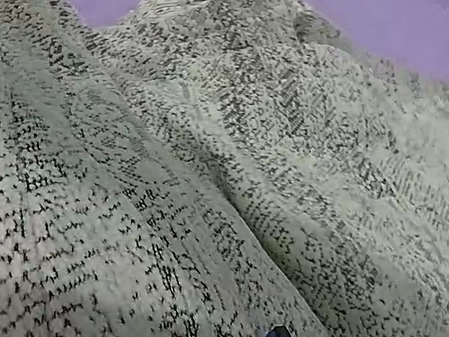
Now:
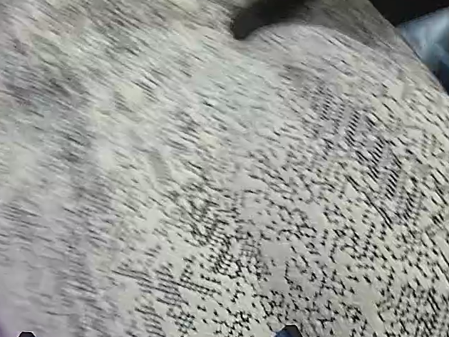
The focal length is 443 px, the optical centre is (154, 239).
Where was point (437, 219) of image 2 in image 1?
moved
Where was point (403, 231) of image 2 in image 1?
moved
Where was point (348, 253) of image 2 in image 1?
moved
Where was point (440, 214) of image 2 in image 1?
moved
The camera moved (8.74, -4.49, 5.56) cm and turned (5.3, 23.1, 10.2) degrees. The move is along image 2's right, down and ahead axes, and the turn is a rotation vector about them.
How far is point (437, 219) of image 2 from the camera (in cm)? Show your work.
In image 1: it moved, so can't triangulate
Depth by eye ~ 10.9 cm
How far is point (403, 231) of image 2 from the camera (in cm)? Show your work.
In image 1: it moved, so can't triangulate
Depth by eye ~ 11.2 cm
